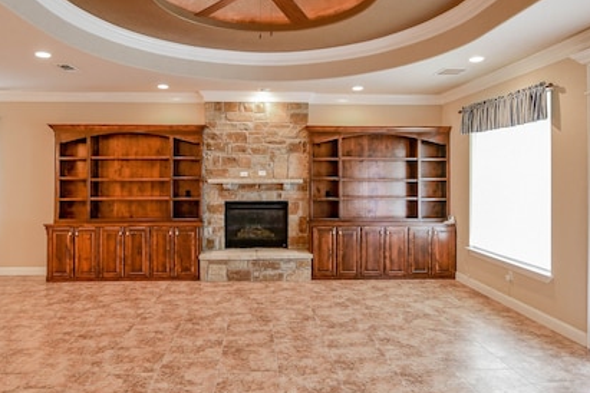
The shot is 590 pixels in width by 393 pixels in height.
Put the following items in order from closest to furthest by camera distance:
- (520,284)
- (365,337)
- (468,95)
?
(365,337), (520,284), (468,95)

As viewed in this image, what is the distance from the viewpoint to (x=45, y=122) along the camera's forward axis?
6.82 metres

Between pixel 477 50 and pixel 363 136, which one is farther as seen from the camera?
pixel 363 136

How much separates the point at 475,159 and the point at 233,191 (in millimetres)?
3626

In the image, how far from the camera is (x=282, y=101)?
6.91 m

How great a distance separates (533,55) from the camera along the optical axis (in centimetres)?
473

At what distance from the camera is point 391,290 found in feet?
20.6

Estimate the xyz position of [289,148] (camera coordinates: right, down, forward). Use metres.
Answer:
(-0.10, -0.79, 6.98)

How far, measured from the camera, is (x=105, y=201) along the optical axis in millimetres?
6971

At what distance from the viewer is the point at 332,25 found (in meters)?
4.80

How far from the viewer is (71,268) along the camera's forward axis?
21.4ft

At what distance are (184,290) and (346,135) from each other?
3.43m

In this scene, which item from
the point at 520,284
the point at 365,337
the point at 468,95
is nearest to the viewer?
the point at 365,337

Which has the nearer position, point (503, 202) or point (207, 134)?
point (503, 202)

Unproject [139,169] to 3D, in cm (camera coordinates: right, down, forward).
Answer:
(-253, -44, 699)

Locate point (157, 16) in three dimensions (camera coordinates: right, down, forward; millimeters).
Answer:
(-1457, -1904, 4414)

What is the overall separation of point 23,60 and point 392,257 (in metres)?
5.67

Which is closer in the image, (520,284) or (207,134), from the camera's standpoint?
(520,284)

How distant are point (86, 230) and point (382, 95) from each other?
5.12 metres

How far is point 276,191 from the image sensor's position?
698 centimetres

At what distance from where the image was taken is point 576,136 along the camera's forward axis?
4297 millimetres

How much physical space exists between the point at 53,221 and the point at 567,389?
6719mm

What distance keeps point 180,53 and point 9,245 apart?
427cm
